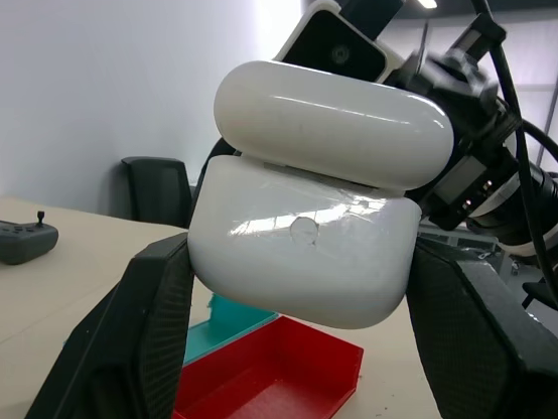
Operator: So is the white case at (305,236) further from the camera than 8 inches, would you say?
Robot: No
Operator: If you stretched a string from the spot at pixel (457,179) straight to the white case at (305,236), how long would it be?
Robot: approx 12.2 centimetres
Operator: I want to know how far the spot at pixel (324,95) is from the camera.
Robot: Looks like 8.3 centimetres.
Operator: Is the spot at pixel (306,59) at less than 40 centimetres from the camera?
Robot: Yes
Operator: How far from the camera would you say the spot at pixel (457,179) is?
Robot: The spot at pixel (457,179) sits about 18.2 centimetres away.
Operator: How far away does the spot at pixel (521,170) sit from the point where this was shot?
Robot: Roughly 20.3 centimetres.
